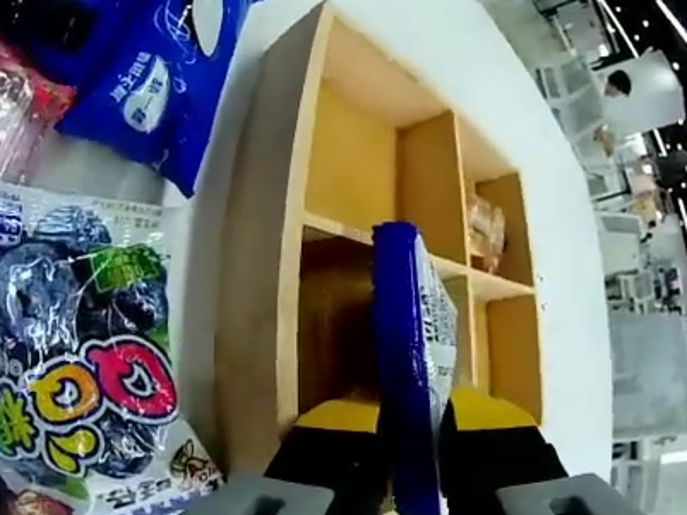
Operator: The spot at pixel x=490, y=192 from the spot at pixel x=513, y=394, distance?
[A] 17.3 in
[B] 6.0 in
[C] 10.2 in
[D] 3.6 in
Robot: B
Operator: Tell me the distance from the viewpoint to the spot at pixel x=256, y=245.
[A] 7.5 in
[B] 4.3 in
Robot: B
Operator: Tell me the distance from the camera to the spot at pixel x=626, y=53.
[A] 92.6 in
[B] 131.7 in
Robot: B
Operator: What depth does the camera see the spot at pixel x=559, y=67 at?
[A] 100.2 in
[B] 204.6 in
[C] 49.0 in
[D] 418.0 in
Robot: A
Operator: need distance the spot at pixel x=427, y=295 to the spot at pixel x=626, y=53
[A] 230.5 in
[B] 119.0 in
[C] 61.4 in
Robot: A
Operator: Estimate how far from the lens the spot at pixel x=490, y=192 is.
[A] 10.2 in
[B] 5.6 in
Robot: A
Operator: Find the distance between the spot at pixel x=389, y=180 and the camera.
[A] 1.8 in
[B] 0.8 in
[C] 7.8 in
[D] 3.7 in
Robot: C
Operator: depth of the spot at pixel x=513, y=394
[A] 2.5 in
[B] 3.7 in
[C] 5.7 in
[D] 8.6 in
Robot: D
